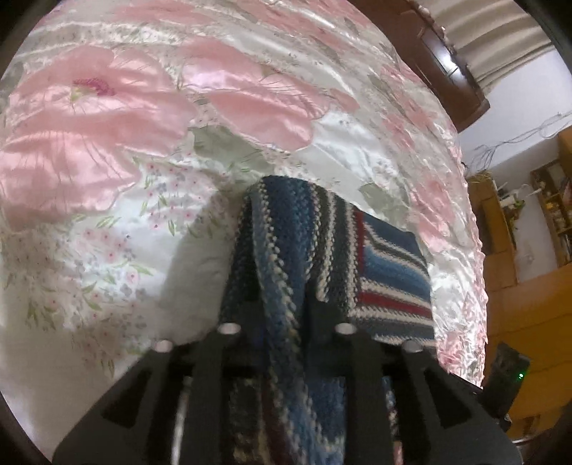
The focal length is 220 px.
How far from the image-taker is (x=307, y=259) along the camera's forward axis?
0.123 m

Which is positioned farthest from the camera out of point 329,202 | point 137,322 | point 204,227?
point 329,202

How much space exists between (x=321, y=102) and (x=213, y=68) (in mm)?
152

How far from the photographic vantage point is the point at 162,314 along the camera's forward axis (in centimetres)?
11.2

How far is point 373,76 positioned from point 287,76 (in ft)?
1.714

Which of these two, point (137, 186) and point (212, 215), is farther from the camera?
point (212, 215)

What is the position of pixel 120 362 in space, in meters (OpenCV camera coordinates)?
(-0.094, 0.072, 0.083)

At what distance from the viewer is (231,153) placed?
0.175m

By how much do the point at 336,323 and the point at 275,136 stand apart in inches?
7.80

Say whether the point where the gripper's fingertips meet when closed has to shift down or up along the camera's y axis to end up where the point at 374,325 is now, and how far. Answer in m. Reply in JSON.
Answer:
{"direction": "down", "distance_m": 0.034}

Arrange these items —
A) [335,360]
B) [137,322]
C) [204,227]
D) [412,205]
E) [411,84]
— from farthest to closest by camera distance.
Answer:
[411,84]
[412,205]
[204,227]
[137,322]
[335,360]

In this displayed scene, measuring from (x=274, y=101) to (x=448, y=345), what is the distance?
1.872 feet

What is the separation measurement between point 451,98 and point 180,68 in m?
1.770

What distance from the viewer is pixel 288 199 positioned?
0.459 ft

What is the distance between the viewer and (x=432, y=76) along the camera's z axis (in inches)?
37.26

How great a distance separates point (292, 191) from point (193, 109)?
0.394 feet

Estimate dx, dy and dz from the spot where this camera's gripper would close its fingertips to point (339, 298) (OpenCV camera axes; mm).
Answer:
(34, 5, 2)

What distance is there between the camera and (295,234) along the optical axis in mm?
123

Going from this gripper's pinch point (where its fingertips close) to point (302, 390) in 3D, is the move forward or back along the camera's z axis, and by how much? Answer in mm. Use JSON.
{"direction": "back", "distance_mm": 53}

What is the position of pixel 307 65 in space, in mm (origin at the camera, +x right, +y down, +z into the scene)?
(37, -303, 308)

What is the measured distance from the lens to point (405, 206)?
377 mm

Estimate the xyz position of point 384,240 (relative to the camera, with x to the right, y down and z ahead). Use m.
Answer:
(0.100, 0.005, 0.209)

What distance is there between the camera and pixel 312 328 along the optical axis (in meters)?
0.082

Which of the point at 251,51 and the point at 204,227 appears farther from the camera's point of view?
the point at 251,51

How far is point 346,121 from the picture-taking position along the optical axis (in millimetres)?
285

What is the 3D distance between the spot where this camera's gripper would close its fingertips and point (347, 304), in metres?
0.042

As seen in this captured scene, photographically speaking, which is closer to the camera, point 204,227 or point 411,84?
point 204,227
